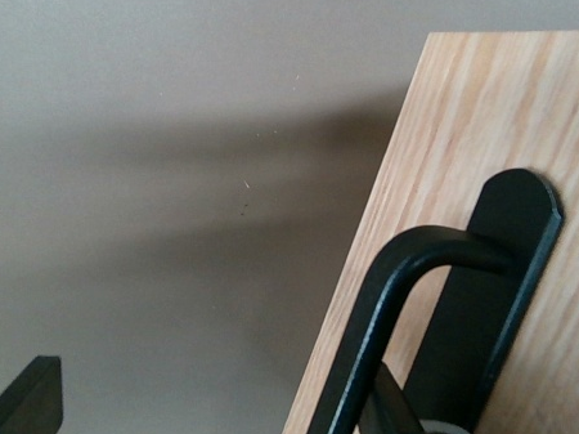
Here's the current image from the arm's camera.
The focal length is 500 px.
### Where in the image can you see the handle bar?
(367, 343)

